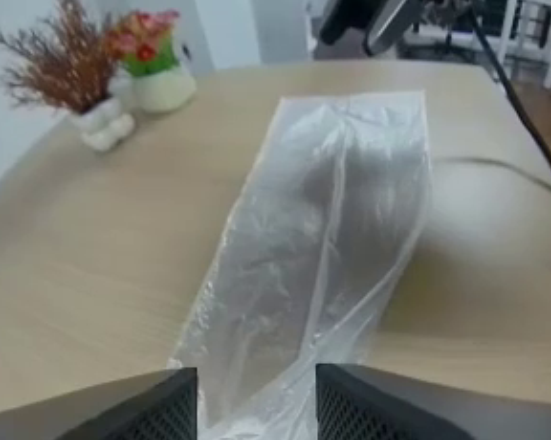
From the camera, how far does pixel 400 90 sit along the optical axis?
458 mm

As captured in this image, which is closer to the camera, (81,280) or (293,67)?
(81,280)

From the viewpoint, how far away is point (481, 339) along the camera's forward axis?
0.201 metres

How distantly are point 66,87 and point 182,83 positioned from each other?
0.717 feet

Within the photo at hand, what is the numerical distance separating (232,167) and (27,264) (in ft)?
1.059

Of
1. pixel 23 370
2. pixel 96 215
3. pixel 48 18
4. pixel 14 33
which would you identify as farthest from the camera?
pixel 48 18

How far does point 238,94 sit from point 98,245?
0.374 m

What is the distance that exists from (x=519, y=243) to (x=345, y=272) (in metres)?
0.186

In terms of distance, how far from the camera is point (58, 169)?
1.568 feet

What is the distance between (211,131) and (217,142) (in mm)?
40

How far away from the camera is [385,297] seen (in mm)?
239

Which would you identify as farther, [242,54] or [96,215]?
[242,54]

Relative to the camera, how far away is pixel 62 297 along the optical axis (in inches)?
11.05

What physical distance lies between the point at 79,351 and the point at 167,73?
1.564 ft

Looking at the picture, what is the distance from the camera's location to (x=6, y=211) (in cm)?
42.2

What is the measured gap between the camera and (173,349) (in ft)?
0.762

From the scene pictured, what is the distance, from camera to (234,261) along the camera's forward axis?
286 millimetres

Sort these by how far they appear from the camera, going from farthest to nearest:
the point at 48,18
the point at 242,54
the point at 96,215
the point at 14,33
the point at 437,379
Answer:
the point at 242,54, the point at 48,18, the point at 14,33, the point at 96,215, the point at 437,379

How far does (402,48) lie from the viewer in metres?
2.564

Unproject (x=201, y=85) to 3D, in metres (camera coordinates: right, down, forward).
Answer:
(-0.160, -0.300, 0.596)

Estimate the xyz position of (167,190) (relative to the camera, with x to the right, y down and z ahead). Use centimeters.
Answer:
(-14.5, -4.1, 37.4)

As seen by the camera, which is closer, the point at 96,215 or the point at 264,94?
the point at 96,215

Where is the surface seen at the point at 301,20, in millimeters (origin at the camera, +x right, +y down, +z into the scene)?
(152, -1079, 1392)
